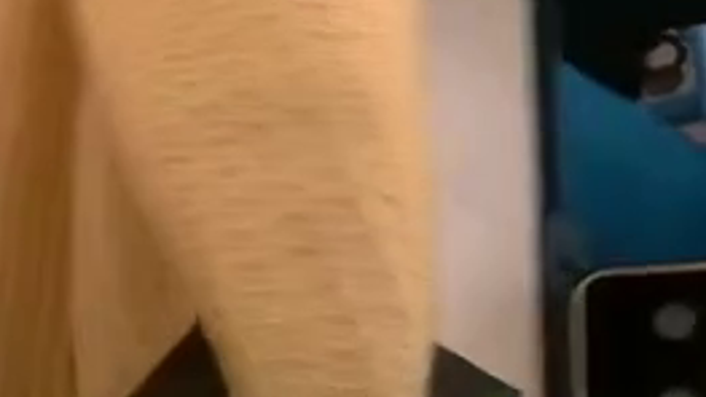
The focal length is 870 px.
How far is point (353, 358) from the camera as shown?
0.077 meters

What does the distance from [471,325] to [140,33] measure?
12.3 cm

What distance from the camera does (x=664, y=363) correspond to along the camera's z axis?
0.656 feet

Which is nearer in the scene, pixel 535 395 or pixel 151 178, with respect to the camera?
pixel 151 178

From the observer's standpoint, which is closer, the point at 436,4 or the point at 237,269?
the point at 237,269

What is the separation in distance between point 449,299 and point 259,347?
0.382 feet

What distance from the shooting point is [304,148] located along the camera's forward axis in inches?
3.31

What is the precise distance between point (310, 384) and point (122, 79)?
3.9cm

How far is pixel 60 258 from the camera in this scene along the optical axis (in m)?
0.115

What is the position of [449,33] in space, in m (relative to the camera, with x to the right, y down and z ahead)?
(0.022, -0.039, 0.210)

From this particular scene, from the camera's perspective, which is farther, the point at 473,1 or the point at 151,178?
the point at 473,1

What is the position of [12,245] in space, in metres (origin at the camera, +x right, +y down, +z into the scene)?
(-0.045, 0.006, 0.109)

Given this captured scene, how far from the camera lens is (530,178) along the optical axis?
229 mm

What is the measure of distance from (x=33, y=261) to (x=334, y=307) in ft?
0.172

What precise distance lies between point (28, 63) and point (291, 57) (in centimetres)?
4.9

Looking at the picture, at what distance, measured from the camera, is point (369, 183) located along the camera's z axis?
0.083m

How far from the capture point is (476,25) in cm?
22.2

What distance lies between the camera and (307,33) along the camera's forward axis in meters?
0.087

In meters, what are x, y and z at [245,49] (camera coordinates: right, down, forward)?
(-0.011, -0.015, 0.087)

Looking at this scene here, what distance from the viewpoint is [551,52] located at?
254mm
